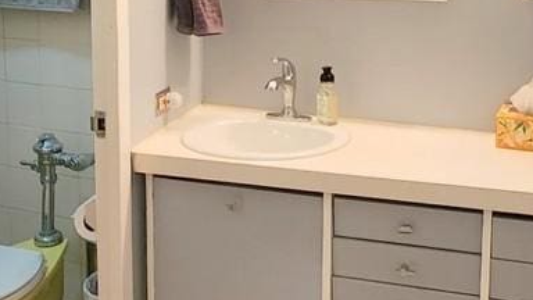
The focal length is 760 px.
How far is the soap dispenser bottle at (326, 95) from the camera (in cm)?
228.3
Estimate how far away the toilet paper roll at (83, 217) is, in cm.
220.1
